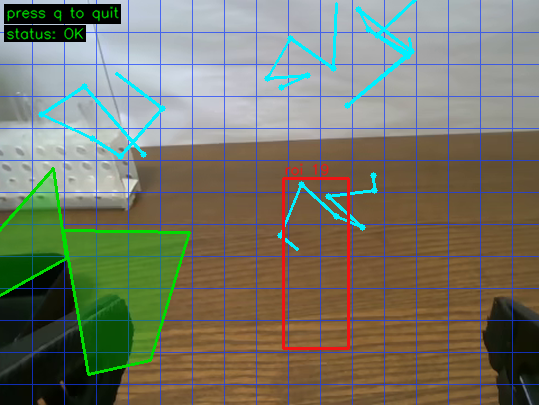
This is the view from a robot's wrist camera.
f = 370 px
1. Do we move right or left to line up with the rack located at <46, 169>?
left
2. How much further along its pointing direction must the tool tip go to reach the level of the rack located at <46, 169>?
27.9 cm
